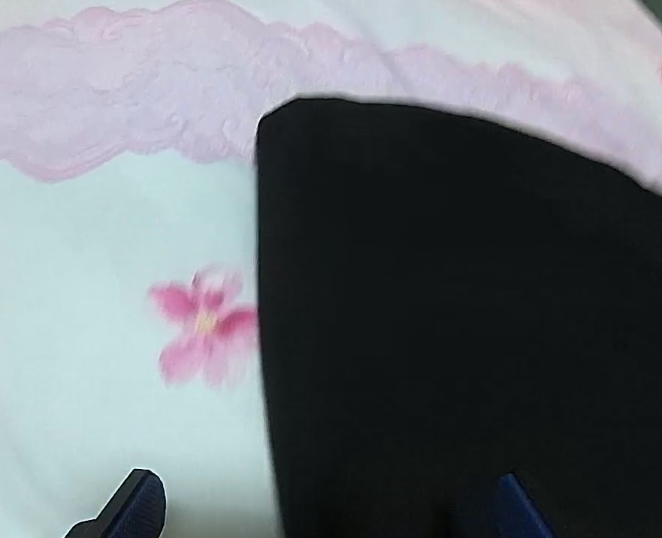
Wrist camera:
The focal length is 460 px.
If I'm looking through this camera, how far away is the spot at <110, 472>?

144 millimetres

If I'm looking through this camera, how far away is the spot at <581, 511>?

161 millimetres

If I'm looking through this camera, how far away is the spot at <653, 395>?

199 millimetres

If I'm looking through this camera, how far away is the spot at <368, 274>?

188 millimetres

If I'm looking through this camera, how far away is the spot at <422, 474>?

151 millimetres

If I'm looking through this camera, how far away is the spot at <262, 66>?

252 millimetres

